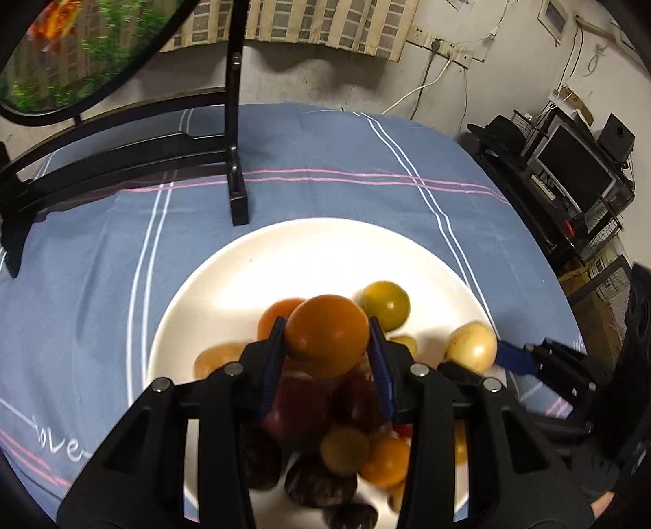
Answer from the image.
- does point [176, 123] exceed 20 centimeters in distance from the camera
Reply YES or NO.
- YES
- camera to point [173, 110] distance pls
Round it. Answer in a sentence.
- Relative to the camera, point [173, 110] sits at a depth of 17 centimeters.
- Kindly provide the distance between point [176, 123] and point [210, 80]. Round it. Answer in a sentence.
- As the crow flies, point [176, 123] to point [210, 80] is 52 centimeters.
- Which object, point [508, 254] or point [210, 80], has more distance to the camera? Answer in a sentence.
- Between point [508, 254] and point [210, 80], the greater distance from the camera belongs to point [210, 80].
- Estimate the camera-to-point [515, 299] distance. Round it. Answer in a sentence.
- Point [515, 299] is at a depth of 23 centimeters.
